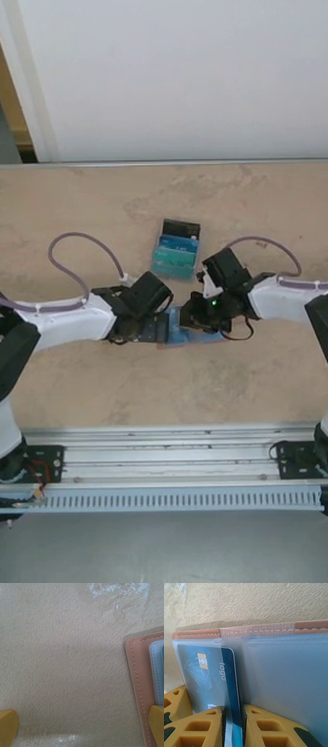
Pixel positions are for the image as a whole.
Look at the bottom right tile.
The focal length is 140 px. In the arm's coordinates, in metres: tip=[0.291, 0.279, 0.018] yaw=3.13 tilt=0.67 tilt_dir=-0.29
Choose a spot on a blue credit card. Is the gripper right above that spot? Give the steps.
Blue credit card: pixel (211, 679)
Going straight down, the gripper lands at: (234, 711)
Error right in the picture ≈ -0.016 m
Error up in the picture ≈ 0.020 m
Picture right, in the arm's axes = (cos(yaw), sin(yaw)) = (cos(3.13), sin(3.13)) = (-1.000, 0.012)
Picture up, in the arm's axes = (-sin(yaw), cos(yaw)) = (-0.012, -1.000)
Move = error right × picture right + error up × picture up = -0.016 × (-1.000, 0.012) + 0.020 × (-0.012, -1.000) = (0.016, -0.020) m
New position = tip + move = (0.291, 0.279) + (0.016, -0.020) = (0.307, 0.259) m
Distance to move = √(0.016² + (-0.020)²) = 0.026 m
Lined up (within 0.02 m)? 0.026 ≥ 0.02, so no
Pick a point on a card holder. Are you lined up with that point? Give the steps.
Card holder: pixel (291, 683)
Going straight down, the gripper lands at: (234, 711)
Error right in the picture ≈ 0.033 m
Error up in the picture ≈ 0.030 m
Picture right, in the arm's axes = (cos(yaw), sin(yaw)) = (cos(3.13), sin(3.13)) = (-1.000, 0.012)
Picture up, in the arm's axes = (-sin(yaw), cos(yaw)) = (-0.012, -1.000)
Move = error right × picture right + error up × picture up = 0.033 × (-1.000, 0.012) + 0.030 × (-0.012, -1.000) = (-0.033, -0.030) m
New position = tip + move = (0.291, 0.279) + (-0.033, -0.030) = (0.258, 0.249) m
Distance to move = √((-0.033)² + (-0.030)²) = 0.045 m
Lined up (within 0.02 m)? 0.045 ≥ 0.02, so no
